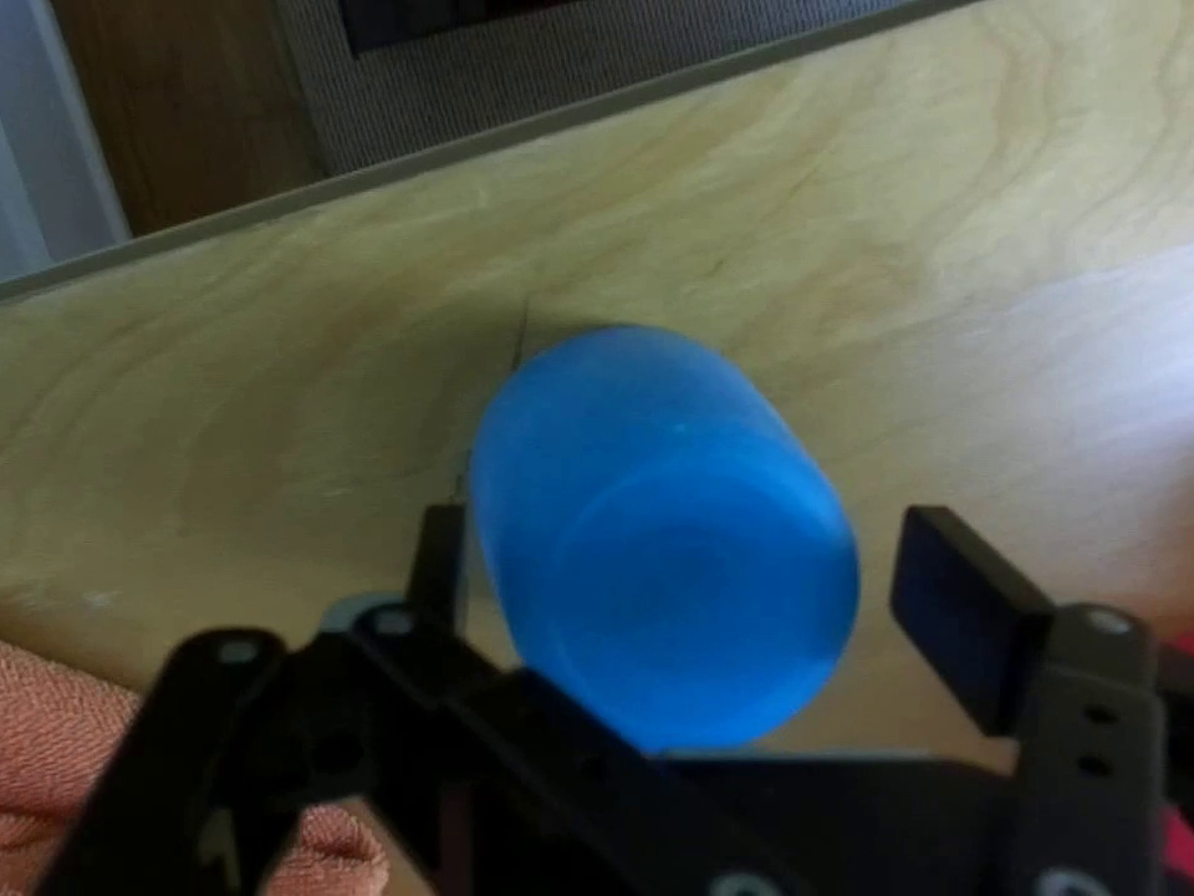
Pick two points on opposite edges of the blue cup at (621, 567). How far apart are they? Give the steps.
Real span ≈ 5.9 cm
Edge pixels: (516, 646), (793, 438)
Apparent span = √((793 - 516)² + (646 - 438)²) = 346 px
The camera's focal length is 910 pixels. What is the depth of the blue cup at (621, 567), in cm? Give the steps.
Distance = focal length · real span / apparent span = 910 · 5.9 / 346 = 15.5 cm
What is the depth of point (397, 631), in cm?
11.5
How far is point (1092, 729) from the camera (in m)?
0.090
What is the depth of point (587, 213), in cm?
21.2
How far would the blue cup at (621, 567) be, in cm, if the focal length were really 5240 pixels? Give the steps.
Distance = focal length · real span / apparent span = 5240 · 5.9 / 346 = 89.4 cm
